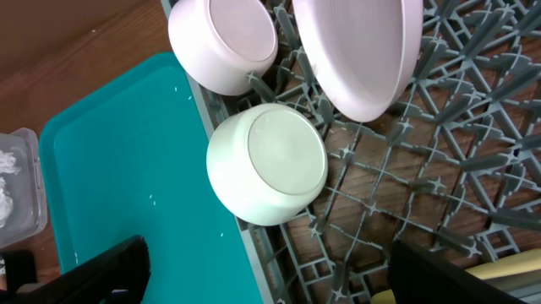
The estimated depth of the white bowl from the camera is 0.225 m.
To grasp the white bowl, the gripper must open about 0.109 m.
